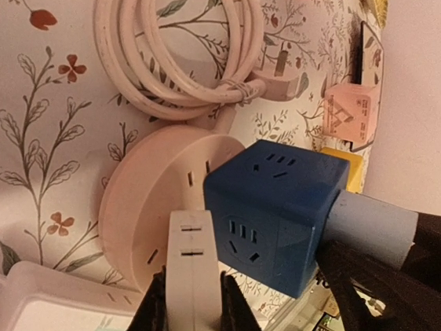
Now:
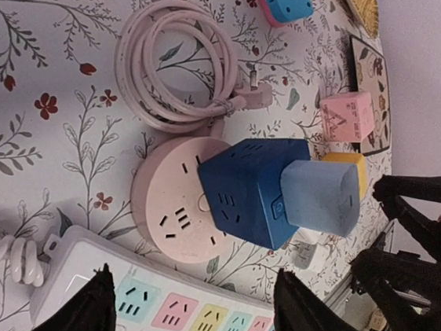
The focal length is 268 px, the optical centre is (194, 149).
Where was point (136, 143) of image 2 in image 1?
[110, 140]
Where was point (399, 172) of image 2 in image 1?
[375, 165]
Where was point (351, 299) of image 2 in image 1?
[316, 289]
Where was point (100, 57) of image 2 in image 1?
[67, 0]
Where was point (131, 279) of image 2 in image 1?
[104, 330]
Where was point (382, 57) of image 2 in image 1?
[382, 49]
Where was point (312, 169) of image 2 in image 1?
[368, 217]
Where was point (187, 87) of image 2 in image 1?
[190, 59]
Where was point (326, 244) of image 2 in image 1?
hidden
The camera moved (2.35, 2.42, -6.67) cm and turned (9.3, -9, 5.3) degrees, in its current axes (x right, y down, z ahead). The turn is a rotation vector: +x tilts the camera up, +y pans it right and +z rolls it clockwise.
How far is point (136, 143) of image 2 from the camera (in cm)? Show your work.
In image 1: (110, 140)
Lens distortion: small
Without the rotation = (110, 140) rotated by (-9.3, 9, -5.3) degrees = (155, 189)
Shift in y = 189 - 143 = 46 px
Pixels from centre = 189 - 149 = 40 px
Depth = (focal length · move down - pixels from centre · move ahead) / shift = (268 · 2.42 - 40 · (-6.67)) / 46 = (648.56 - (-266.8)) / 46 = 915.36 / 46 = 19.9 cm
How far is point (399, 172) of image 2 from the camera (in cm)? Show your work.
In image 1: (375, 165)
Lens distortion: too large to triangulate
Estimated depth ≈ 57.9 cm
